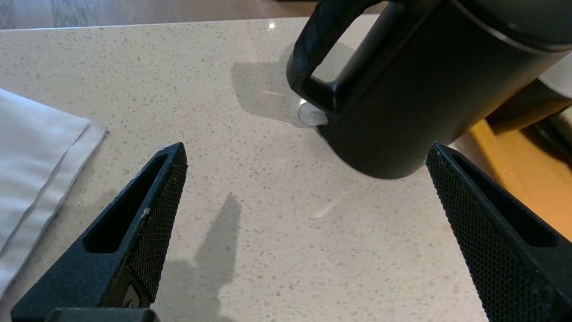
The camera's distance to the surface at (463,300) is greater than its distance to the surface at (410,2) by 10 cm.
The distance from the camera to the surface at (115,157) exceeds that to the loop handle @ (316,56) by 4 cm.
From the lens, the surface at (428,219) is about 34 cm away.
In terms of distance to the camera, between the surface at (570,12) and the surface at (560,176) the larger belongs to the surface at (560,176).
